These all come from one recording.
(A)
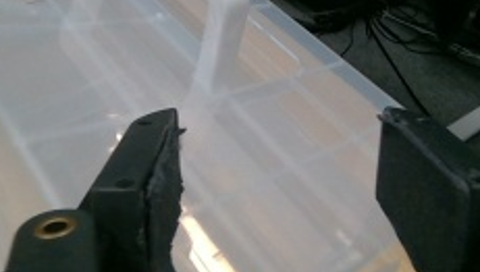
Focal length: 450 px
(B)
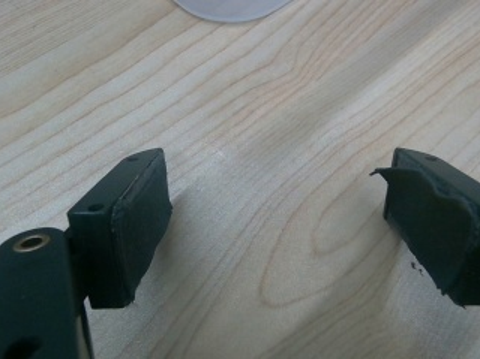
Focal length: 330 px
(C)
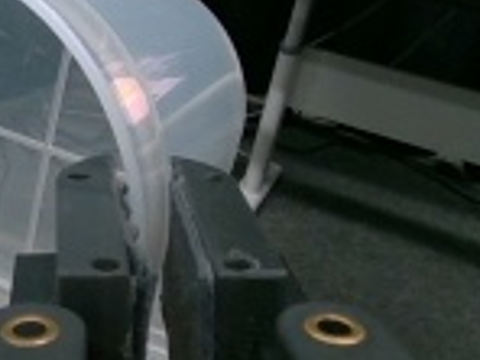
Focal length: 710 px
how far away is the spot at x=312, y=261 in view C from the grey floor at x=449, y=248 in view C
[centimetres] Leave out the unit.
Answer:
33.6
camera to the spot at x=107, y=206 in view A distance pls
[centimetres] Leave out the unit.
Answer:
7.2
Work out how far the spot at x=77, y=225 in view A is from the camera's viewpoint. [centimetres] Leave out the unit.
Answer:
6.7
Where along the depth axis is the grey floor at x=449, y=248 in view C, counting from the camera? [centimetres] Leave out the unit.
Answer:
169.2
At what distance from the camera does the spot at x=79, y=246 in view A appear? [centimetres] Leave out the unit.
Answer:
6.3
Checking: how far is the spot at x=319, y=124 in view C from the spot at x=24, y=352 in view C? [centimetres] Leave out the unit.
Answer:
195.5
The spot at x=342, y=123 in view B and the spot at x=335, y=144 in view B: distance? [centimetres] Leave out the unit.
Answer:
1.0
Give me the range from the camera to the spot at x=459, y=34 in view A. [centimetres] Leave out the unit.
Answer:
178.6
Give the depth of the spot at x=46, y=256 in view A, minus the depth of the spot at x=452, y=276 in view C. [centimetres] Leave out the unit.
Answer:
-154.7
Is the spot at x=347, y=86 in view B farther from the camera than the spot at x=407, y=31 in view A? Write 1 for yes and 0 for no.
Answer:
0
